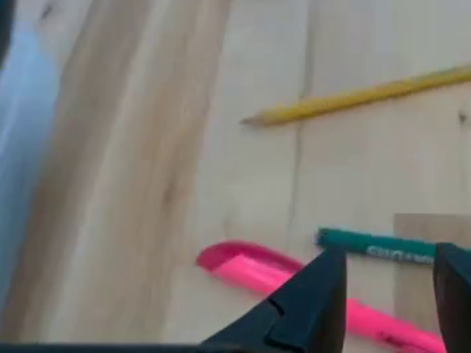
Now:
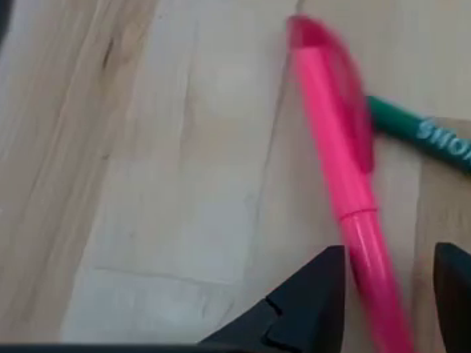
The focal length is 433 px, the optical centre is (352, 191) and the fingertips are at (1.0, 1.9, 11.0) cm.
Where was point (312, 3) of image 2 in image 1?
[306, 141]
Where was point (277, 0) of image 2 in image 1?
[282, 141]
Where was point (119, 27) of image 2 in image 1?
[175, 172]
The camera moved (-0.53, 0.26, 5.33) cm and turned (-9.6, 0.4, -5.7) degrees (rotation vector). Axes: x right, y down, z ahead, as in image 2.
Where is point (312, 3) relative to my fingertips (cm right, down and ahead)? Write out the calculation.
In image 1: (306, 141)
Lens distortion: small
Without the rotation = (306, 141) rotated by (9.6, -0.4, 5.7) degrees = (310, 61)
Shift in y = 61 - 3 = 58 px
Pixels from centre = 61 - 191 = -130 px
Depth = (focal length * move down - pixels from centre * move ahead) / shift = (433 * 0.26 - (-130) * 5.33) / 58 = (112.58 - (-692.9)) / 58 = 805.48 / 58 = 13.9 cm
Right of the camera = (x - centre x) * depth / focal length = (312 - 352) * 13.9 / 433 = -1.3 cm
Down from the camera = (y - centre y) * depth / focal length = (3 - 191) * 13.9 / 433 = -6.0 cm
From the fingertips = (right, down, depth) - fingertips = (-1.3, -6.0, 13.9) - (1.0, 1.9, 11.0) = (-2.3, -7.9, 2.9) cm
Between the fingers? no
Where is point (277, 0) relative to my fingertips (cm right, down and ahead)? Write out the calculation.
In image 1: (282, 141)
Lens distortion: small
Without the rotation = (282, 141) rotated by (9.6, -0.4, 5.7) degrees = (286, 58)
Shift in y = 58 - 0 = 58 px
Pixels from centre = 58 - 191 = -133 px
Depth = (focal length * move down - pixels from centre * move ahead) / shift = (433 * 0.26 - (-133) * 5.33) / 58 = (112.58 - (-708.89)) / 58 = 821.47 / 58 = 14.2 cm
Right of the camera = (x - centre x) * depth / focal length = (277 - 352) * 14.2 / 433 = -2.5 cm
Down from the camera = (y - centre y) * depth / focal length = (0 - 191) * 14.2 / 433 = -6.3 cm
From the fingertips = (right, down, depth) - fingertips = (-2.5, -6.3, 14.2) - (1.0, 1.9, 11.0) = (-3.5, -8.2, 3.2) cm
Between the fingers? no
